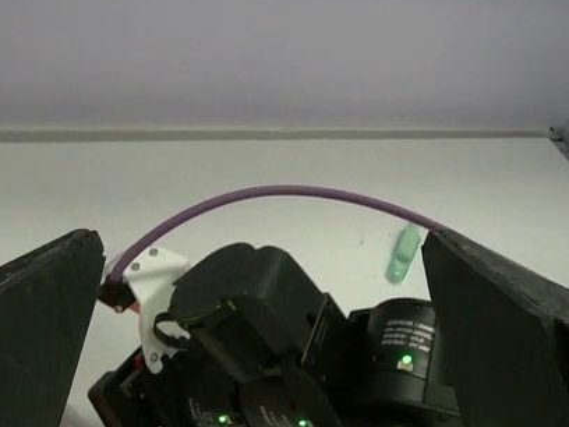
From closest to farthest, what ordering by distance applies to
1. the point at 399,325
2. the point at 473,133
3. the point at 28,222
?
the point at 399,325 → the point at 28,222 → the point at 473,133

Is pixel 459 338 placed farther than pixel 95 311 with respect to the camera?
No

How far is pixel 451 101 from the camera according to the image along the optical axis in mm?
881

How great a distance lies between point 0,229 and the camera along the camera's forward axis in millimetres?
582

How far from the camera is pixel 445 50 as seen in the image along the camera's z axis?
0.796 m

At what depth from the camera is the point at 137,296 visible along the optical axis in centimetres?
33.8

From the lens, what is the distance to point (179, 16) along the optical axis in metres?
0.645

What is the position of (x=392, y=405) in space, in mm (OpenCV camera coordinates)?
(51, 91, 265)

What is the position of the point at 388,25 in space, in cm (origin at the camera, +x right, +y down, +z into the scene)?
(14.3, -25.8, 73.5)

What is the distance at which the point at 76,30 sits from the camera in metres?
0.625

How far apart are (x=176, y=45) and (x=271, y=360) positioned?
1.655 ft

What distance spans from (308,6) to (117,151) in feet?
1.008

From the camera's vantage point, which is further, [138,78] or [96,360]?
[138,78]

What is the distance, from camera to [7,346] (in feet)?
0.336

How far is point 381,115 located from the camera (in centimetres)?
86.5

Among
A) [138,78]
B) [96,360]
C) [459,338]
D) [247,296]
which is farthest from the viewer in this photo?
[138,78]

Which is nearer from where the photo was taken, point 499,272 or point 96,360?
point 499,272

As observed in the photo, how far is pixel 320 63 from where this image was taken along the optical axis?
0.754 m

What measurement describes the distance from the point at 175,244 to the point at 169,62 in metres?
0.242

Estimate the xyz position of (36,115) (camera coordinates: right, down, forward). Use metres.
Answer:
(-0.323, -0.128, 0.700)

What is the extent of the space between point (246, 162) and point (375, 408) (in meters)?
0.503

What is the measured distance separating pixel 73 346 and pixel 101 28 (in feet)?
1.907

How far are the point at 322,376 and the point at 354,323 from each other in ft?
0.150
